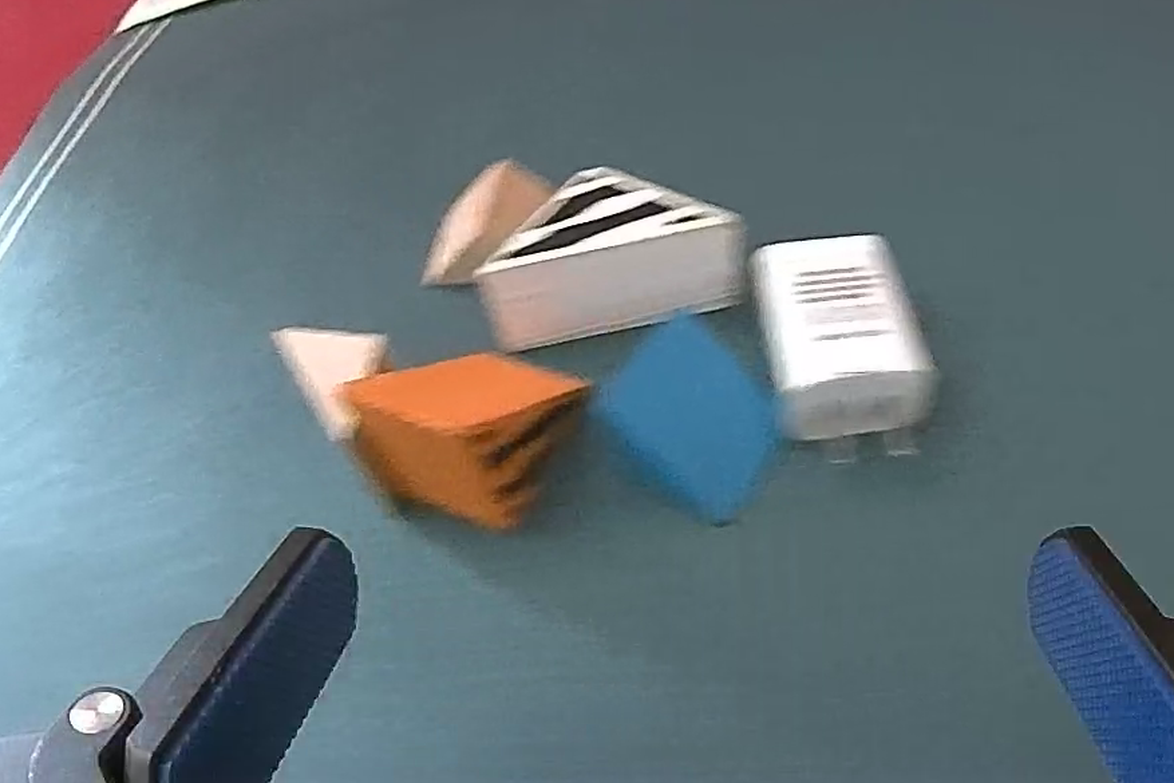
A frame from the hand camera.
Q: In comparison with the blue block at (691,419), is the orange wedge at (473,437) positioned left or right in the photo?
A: left
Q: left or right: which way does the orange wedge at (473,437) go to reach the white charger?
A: right
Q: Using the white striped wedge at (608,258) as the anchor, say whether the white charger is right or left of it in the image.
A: right
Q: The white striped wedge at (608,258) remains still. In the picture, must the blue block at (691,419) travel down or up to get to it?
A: up
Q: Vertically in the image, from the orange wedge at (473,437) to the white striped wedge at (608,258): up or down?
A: up
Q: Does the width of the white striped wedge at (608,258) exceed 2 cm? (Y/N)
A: Y
